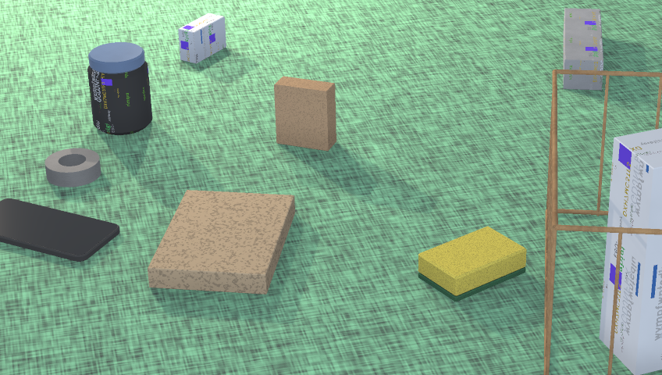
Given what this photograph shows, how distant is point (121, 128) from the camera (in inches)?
70.69

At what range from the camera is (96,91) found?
1782 mm

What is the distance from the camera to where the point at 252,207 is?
1.585 metres

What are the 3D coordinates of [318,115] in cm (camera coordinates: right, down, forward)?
(-1.5, -8.5, 173.5)

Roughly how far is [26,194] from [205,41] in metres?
0.426

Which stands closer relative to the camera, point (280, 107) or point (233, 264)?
point (233, 264)

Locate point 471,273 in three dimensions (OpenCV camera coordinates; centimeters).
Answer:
(13.8, 8.4, 144.8)

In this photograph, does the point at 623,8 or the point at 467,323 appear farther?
the point at 623,8

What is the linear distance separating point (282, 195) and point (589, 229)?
18.15 inches

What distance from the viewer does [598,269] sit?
1.499 meters

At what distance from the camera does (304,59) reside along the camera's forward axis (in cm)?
200.2

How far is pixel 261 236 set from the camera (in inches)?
60.21

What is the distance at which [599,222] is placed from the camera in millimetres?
1586

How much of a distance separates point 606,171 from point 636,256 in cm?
41.1

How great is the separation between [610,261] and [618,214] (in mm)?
53

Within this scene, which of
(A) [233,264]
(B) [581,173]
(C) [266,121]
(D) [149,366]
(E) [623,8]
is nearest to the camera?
(D) [149,366]

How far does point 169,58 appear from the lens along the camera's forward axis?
201.8cm

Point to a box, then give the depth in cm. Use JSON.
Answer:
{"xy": [582, 48], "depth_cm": 190.8}
